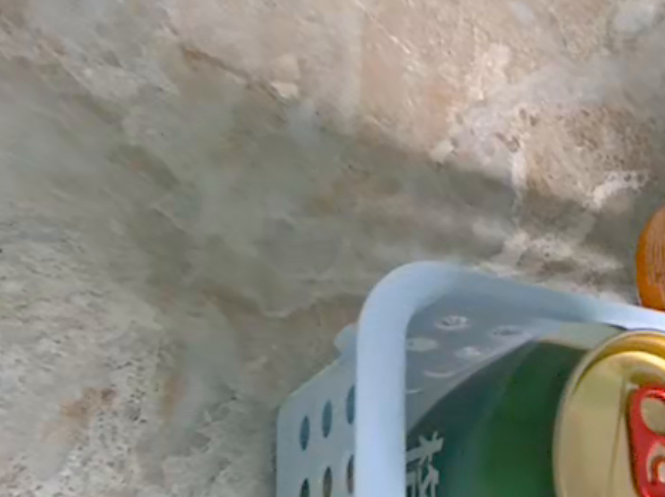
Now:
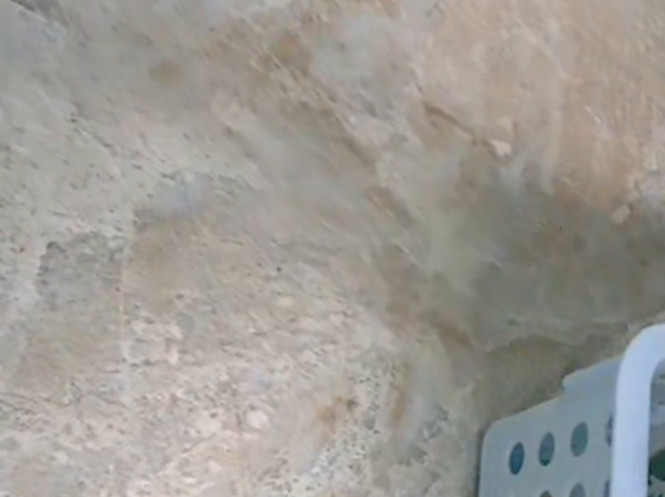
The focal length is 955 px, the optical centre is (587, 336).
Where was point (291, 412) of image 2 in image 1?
[28, 412]
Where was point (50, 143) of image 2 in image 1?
out of view
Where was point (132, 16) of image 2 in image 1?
out of view
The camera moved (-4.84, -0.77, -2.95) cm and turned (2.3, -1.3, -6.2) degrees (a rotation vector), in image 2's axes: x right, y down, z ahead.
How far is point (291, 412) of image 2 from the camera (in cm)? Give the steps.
Same point in image 1: (28, 412)
Lens distortion: small
Without the rotation = (28, 412) rotated by (-2.3, 1.3, 6.2) degrees = (48, 390)
Shift in x = 48 − 291 = -243 px
Pixels from centre = 48 − 587 = -539 px
Depth = (focal length × move right − pixels from centre × move ahead) ÷ shift = (955 × (-4.84) − (-539) × (-2.95)) ÷ (-243) = (-4622.2 − 1590.05) ÷ (-243) = -6212.25 ÷ (-243) = 25.6 cm
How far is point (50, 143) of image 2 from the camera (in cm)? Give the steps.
Same point in image 1: out of view, so can't triangulate
Depth ≈ 23.0 cm
